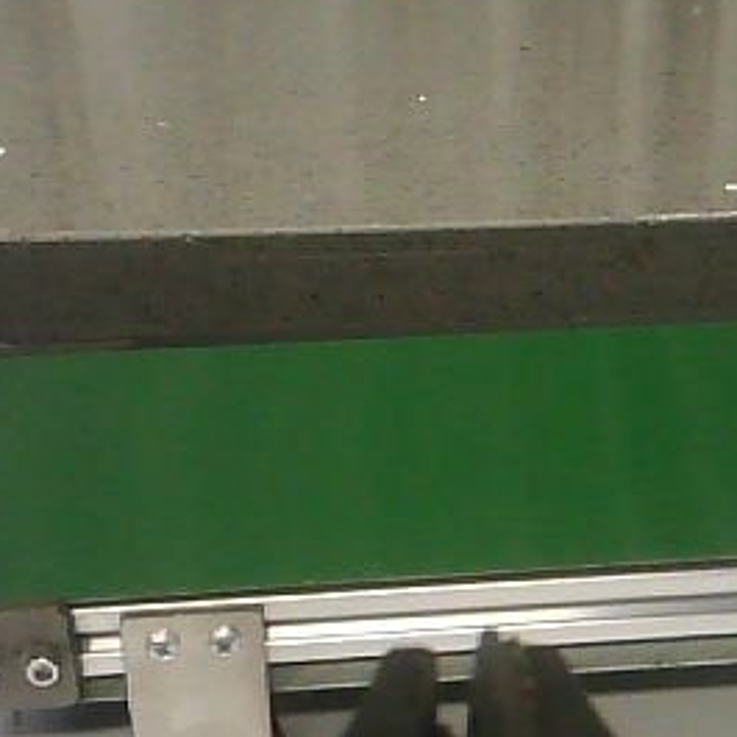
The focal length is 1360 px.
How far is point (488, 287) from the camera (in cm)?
50.9
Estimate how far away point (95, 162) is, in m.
0.571
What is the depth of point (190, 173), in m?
0.558
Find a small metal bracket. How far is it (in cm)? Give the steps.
Pixel: (201, 718)
Endpoints: (133, 726), (271, 714)
Apparent span = √((271 − 133)² + (726 − 714)²) = 139 px
Real span ≈ 3.4 cm
Distance = focal length × real span / apparent span = 1360 × 3.4 / 139 = 33.3 cm
